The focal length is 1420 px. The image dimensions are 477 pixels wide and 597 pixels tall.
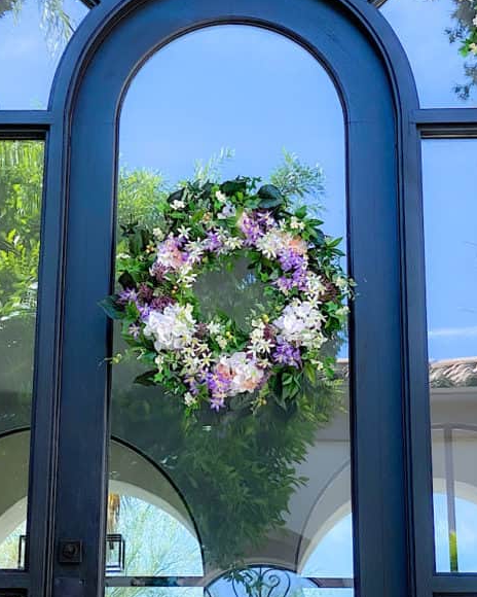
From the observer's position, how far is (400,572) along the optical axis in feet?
12.6

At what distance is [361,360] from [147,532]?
0.76 m

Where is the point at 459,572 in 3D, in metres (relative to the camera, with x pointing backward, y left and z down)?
(-3.84, -0.59, 0.73)

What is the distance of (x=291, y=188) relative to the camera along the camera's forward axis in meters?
4.19

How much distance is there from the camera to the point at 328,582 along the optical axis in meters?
3.88

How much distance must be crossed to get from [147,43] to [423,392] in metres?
1.36

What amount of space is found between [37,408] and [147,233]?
0.59 metres

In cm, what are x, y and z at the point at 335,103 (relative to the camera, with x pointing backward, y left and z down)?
(-430, -29, -59)

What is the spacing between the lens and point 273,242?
403cm

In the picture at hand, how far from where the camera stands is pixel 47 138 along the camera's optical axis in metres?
4.22

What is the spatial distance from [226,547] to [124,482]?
336 mm

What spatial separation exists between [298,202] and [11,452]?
3.59 ft

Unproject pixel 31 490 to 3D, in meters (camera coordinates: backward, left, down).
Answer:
(-3.89, 0.57, 0.52)

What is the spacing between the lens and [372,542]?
387 centimetres

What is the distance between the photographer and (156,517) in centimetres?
394

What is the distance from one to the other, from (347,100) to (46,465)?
4.60ft

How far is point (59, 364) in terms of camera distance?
13.2ft

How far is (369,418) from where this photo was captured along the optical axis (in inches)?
156
